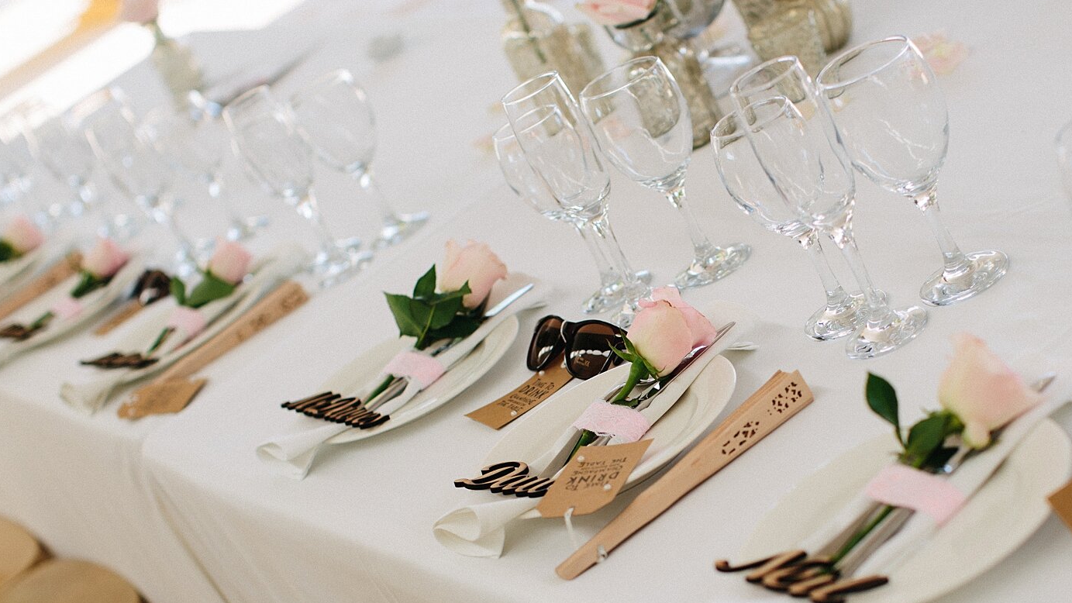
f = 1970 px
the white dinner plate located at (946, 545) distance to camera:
924 mm
